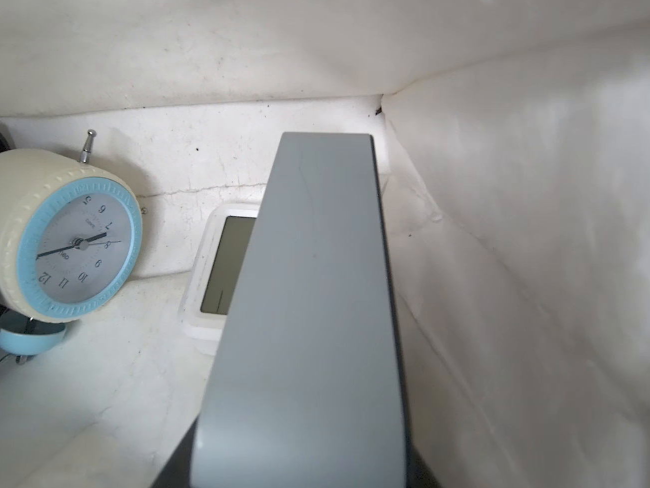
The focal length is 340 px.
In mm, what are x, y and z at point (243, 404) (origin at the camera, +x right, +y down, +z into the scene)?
(-17, 30, 68)

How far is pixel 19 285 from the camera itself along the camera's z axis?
5.57 inches

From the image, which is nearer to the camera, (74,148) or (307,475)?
(307,475)

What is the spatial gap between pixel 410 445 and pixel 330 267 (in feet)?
0.139

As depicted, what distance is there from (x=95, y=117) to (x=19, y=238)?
0.097 meters

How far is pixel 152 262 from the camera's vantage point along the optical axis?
0.719 ft

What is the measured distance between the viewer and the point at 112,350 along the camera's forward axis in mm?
184

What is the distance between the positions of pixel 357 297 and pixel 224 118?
0.175 m

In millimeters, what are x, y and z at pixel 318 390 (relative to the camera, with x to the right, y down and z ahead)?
(-2, 28, 72)

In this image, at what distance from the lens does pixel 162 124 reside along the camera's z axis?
21.0cm

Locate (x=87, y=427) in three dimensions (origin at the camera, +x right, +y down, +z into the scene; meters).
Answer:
(-0.116, 0.083, 0.157)

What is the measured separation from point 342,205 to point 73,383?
171 mm

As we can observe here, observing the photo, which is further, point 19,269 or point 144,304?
point 144,304

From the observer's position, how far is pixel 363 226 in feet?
0.345

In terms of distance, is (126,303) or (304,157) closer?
(304,157)

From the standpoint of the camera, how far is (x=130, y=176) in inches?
8.56

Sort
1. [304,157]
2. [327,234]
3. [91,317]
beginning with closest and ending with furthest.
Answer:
[327,234]
[304,157]
[91,317]

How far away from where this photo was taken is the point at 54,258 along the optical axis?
0.162 meters

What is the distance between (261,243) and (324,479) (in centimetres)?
5.6

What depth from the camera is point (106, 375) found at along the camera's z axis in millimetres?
175

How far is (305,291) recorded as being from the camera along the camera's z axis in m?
0.088

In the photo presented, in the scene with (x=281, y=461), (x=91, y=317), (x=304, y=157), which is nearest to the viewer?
(x=281, y=461)
